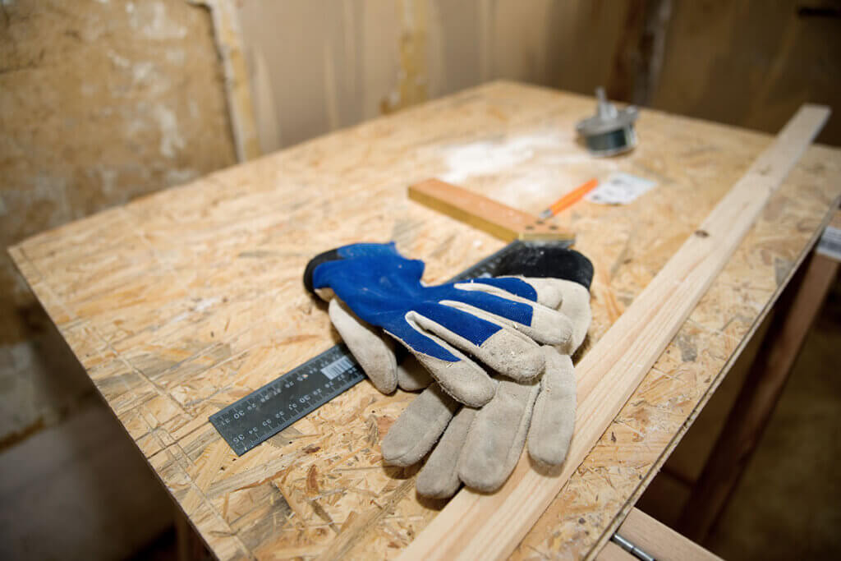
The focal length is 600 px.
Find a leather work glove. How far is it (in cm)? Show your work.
Pixel: (437, 321)
Edge pixels: (306, 286), (568, 344)
Size in the image = sqrt((568 - 306)**2 + (344 - 286)**2) = 268 px
Physical size ~ 21.1 cm
Distance from the camera = focal length * physical size / size in the image = 600 * 21.1 / 268 = 47.2 cm
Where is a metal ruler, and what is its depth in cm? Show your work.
Pixel: (310, 384)
Edge pixels: (224, 437), (567, 243)
Size in the image = sqrt((567 - 224)**2 + (437 - 243)**2) = 394 px
Physical size ~ 31.1 cm
Distance from the camera = focal length * physical size / size in the image = 600 * 31.1 / 394 = 47.4 cm
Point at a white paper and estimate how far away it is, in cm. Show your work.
Pixel: (620, 189)
Edge pixels: (585, 197), (656, 181)
Size in the image = sqrt((656 - 585)**2 + (197 - 181)**2) = 73 px
Physical size ~ 9.1 cm
Distance from the camera = focal length * physical size / size in the image = 600 * 9.1 / 73 = 74.8 cm
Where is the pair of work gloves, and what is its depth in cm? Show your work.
Pixel: (455, 351)
Edge pixels: (311, 260), (573, 425)
Size in the image = sqrt((573 - 311)**2 + (425 - 260)**2) = 310 px
Physical size ~ 23.4 cm
Distance from the camera = focal length * physical size / size in the image = 600 * 23.4 / 310 = 45.3 cm
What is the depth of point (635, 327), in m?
0.516
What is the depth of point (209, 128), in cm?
83.2
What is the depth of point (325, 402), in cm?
46.9
